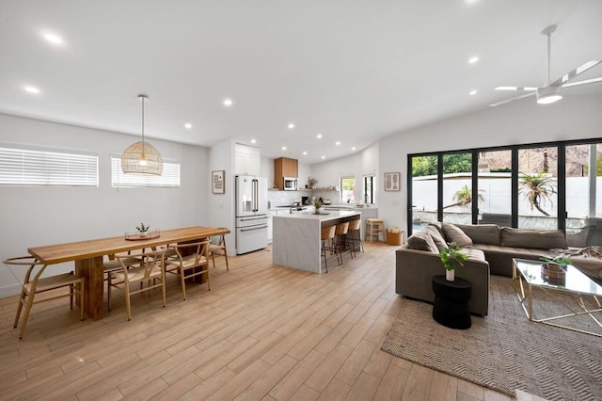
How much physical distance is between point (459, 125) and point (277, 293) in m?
5.90

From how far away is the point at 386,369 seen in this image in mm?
1864

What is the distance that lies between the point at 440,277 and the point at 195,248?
11.7ft

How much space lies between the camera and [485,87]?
430 cm

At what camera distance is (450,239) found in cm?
439

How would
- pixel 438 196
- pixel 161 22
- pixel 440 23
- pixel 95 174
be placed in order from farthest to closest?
pixel 438 196
pixel 95 174
pixel 440 23
pixel 161 22

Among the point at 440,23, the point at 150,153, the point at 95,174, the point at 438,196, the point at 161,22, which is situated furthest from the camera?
the point at 438,196

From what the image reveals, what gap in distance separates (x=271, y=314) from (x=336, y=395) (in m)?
1.26

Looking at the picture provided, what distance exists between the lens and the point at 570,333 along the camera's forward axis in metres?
2.29

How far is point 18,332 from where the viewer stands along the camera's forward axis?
239 centimetres

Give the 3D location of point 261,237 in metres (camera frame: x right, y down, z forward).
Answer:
(-1.02, 0.95, 5.99)

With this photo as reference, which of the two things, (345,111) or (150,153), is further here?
(345,111)

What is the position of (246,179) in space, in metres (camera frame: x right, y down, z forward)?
(-1.28, -0.50, 5.53)

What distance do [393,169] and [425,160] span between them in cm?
84

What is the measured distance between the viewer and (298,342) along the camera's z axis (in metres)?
2.21

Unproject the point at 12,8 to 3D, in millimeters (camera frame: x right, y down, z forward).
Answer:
(-2083, -1383, 1692)

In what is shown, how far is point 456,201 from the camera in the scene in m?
5.98

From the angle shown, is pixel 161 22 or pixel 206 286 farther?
pixel 206 286

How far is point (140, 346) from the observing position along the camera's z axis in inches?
85.4

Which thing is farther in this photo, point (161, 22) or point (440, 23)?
point (440, 23)

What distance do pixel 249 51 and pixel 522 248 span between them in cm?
536

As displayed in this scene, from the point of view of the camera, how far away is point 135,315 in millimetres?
2750

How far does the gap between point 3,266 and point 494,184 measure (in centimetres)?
920
